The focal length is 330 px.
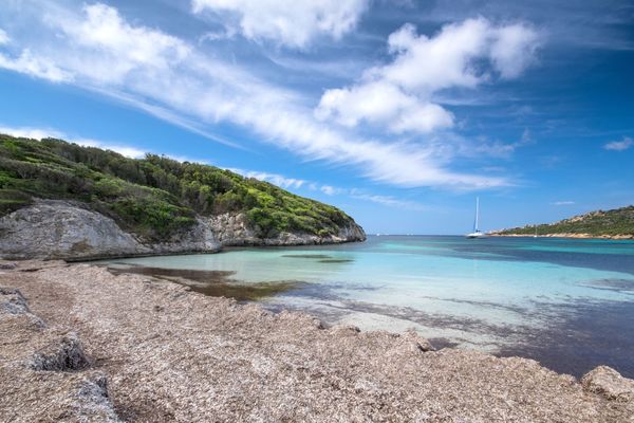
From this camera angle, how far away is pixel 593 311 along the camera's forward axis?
13641mm

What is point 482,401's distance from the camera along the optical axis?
5699 mm

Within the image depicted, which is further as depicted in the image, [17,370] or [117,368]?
[117,368]

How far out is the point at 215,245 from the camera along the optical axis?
45.6m

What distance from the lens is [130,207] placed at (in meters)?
38.4

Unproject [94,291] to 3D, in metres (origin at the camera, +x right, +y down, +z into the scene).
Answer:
(-9.15, 3.28, 13.66)

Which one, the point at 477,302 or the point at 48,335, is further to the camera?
the point at 477,302

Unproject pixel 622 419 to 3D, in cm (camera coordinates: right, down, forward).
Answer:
(495, 336, 538)

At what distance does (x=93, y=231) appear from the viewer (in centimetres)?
3138

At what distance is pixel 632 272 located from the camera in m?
28.7

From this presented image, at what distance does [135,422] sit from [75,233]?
31.7m

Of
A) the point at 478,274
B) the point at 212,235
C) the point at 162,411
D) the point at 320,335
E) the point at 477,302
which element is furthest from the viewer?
the point at 212,235

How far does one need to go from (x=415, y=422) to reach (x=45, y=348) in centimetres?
635

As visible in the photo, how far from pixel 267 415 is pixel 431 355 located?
14.9 feet

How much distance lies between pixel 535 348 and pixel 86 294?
15485mm

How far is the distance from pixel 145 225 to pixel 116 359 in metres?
35.6

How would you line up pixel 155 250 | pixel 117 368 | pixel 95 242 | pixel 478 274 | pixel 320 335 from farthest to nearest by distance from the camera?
pixel 155 250
pixel 95 242
pixel 478 274
pixel 320 335
pixel 117 368

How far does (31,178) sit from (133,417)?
3782 cm

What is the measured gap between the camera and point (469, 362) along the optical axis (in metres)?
7.48

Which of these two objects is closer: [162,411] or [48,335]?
[162,411]

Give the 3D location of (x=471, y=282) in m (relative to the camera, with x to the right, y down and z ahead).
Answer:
(9.84, 4.54, 21.12)

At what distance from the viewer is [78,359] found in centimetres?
611

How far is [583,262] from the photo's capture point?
37.0 meters
